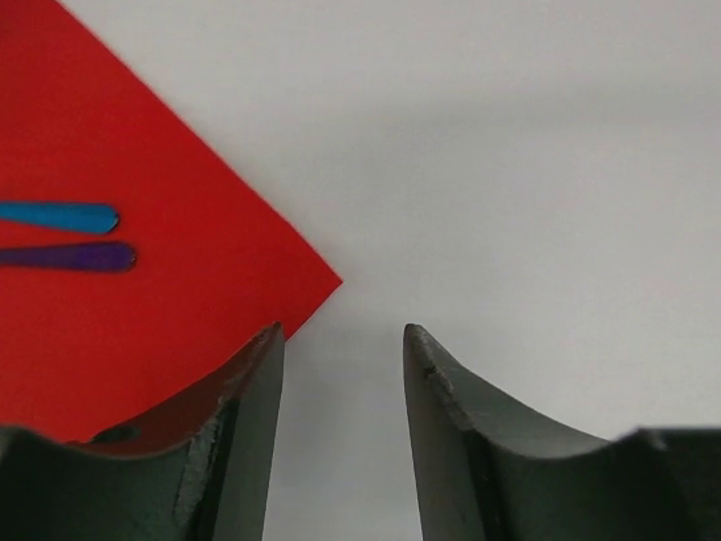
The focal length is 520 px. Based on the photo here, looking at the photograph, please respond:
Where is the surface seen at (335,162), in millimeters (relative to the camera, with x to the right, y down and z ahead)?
(-8, -35, 170)

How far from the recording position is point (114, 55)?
0.18m

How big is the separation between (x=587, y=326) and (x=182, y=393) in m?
0.12

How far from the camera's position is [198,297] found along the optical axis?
185 millimetres

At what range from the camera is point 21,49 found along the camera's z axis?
0.19 metres

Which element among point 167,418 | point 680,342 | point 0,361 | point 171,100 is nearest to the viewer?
point 167,418

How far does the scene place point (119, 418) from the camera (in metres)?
0.20

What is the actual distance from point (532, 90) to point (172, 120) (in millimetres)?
119

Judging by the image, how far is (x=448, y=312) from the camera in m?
0.17

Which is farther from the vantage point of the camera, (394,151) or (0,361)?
(0,361)

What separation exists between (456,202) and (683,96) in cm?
6.9

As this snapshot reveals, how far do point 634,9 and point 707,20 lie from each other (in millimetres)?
19

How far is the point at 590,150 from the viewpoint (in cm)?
15.4

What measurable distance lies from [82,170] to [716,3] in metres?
0.21

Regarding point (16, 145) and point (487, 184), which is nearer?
point (487, 184)

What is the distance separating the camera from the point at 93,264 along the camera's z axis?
0.630 ft

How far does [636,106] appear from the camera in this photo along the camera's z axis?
15.0 centimetres

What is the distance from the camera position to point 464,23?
15.7 centimetres

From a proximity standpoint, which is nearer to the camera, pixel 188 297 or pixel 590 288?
pixel 590 288

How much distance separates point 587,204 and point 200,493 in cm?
13.5

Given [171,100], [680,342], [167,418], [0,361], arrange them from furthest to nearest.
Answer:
[0,361] → [171,100] → [680,342] → [167,418]

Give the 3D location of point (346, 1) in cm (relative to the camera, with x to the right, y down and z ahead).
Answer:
(-0.4, -8.5, 16.4)

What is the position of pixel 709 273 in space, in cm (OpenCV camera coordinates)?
(10.1, 0.1, 15.1)
